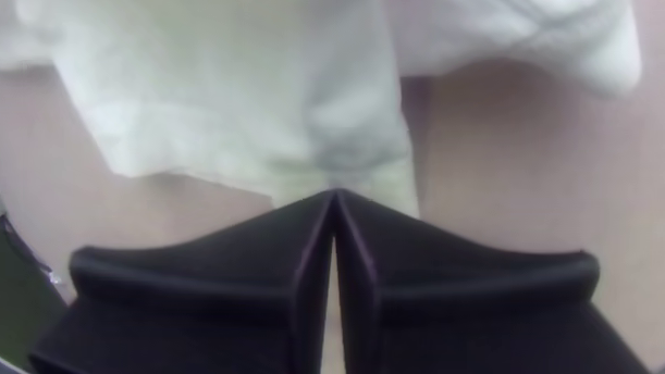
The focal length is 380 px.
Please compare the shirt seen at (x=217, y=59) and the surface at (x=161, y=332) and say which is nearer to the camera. the surface at (x=161, y=332)
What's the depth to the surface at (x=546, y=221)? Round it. 12 centimeters
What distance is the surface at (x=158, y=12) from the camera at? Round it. 12 centimeters
